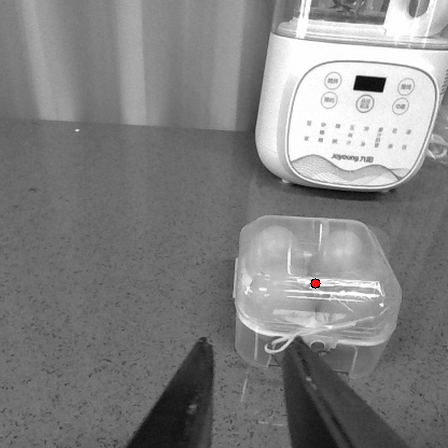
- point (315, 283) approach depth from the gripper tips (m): 0.142
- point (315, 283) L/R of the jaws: right
